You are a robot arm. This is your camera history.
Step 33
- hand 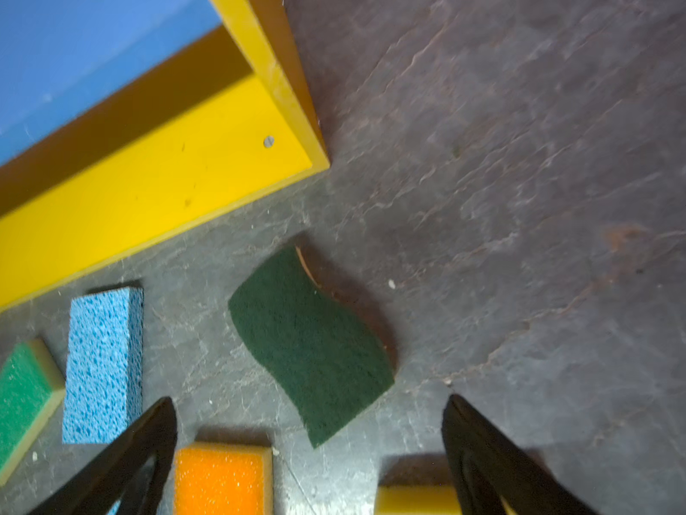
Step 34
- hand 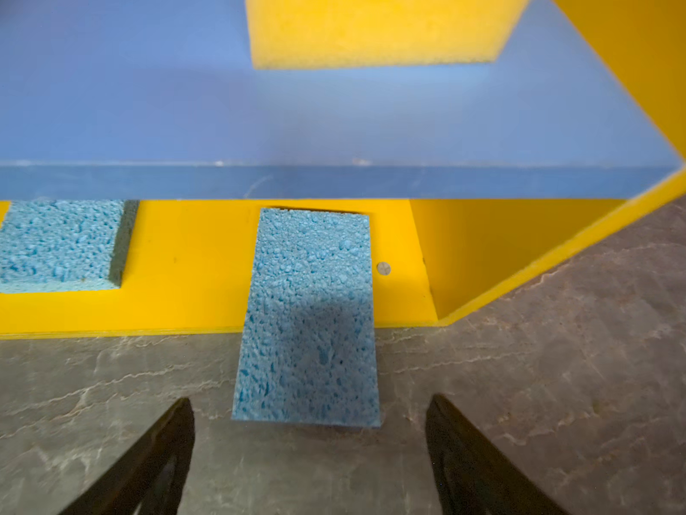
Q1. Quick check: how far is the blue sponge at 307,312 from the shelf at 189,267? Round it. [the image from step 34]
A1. 9 cm

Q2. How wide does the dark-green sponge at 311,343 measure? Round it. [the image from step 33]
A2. 7 cm

